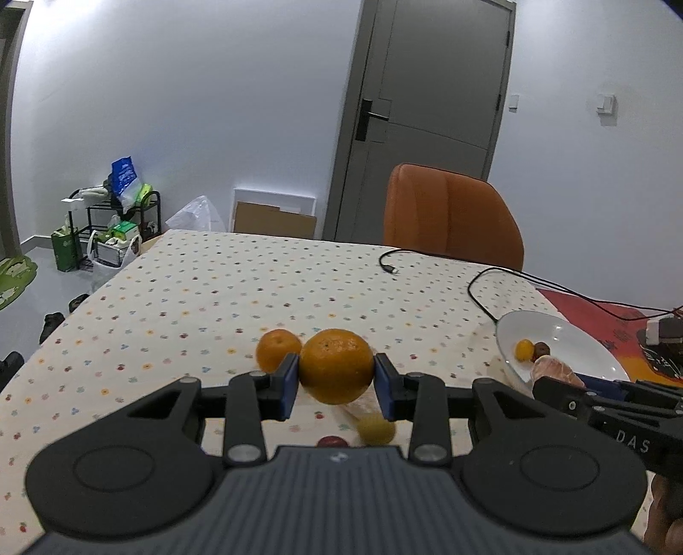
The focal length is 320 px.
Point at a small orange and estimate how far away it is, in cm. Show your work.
Pixel: (276, 343)
Opposite edges: (257, 362), (293, 334)
Size in the image = sqrt((293 - 257)^2 + (362 - 334)^2) = 46 px
True size: about 3.8 cm
Depth = focal length * true size / size in the image = 320 * 3.8 / 46 = 26.4 cm
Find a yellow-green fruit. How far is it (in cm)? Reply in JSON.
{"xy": [375, 430], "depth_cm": 20.7}
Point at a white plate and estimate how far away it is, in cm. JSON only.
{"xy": [570, 343], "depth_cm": 33.9}
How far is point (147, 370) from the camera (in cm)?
23.2
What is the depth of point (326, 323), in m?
0.35
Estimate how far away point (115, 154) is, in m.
1.46
